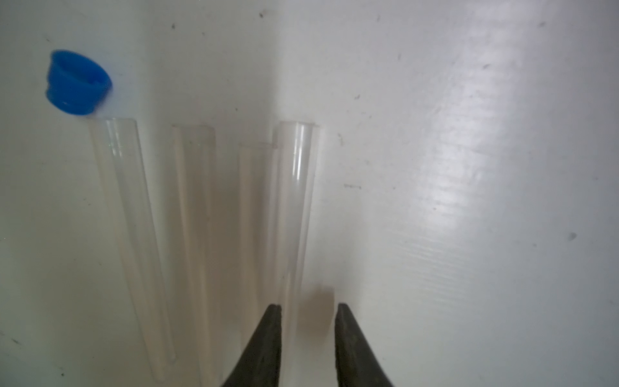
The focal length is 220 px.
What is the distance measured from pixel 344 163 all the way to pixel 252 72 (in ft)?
0.156

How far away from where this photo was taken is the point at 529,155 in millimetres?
74

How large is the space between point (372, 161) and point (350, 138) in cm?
1.2

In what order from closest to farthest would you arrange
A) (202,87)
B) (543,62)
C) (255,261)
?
1. (543,62)
2. (202,87)
3. (255,261)

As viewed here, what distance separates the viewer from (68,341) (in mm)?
159

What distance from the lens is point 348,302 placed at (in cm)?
10.5

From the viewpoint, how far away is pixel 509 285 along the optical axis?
3.47 inches

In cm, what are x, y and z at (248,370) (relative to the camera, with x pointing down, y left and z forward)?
(4.7, 1.7, 6.1)

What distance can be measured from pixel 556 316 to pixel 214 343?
169mm

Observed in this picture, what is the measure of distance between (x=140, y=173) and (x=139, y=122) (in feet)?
0.074

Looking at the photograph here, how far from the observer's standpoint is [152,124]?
0.313ft

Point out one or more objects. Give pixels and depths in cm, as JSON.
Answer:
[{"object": "test tubes", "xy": [134, 218], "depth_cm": 11.3}]

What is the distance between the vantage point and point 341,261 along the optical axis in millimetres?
99

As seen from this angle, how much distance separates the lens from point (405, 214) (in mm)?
87

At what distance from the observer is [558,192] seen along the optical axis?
7.5 centimetres

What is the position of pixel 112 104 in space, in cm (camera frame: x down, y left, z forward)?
(-3.7, 8.7, 9.6)

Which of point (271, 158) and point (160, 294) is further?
point (160, 294)

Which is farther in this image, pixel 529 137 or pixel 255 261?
pixel 255 261
